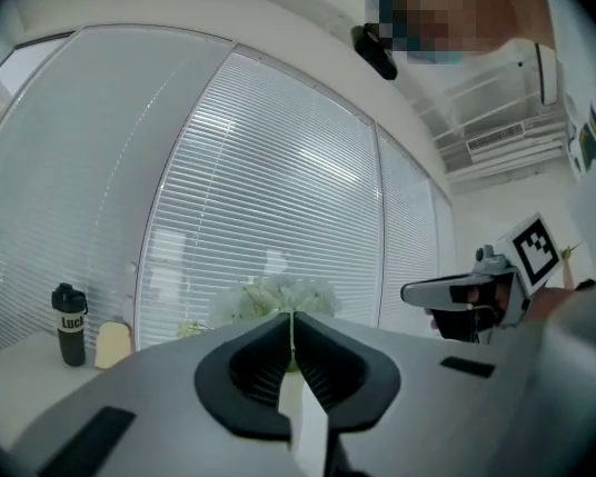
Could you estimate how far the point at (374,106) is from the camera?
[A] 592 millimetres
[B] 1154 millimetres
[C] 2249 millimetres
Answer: B
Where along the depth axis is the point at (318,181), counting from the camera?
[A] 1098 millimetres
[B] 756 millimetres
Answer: B
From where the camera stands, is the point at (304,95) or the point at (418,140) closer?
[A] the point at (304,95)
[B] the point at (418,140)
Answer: A
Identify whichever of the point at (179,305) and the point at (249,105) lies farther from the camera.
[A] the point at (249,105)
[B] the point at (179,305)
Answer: A
